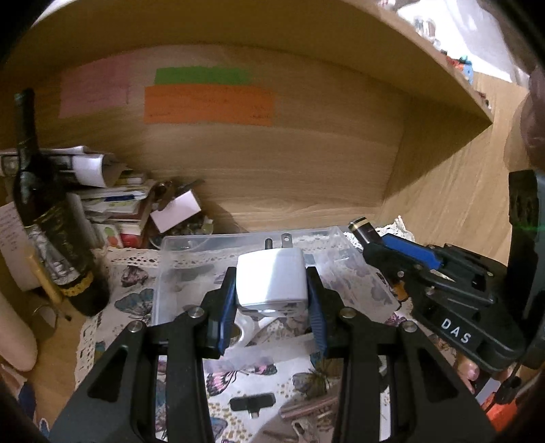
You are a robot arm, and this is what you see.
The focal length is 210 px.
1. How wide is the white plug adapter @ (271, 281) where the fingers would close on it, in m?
Approximately 0.035 m.
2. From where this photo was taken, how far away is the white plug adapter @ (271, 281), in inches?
Approximately 3.8 in.
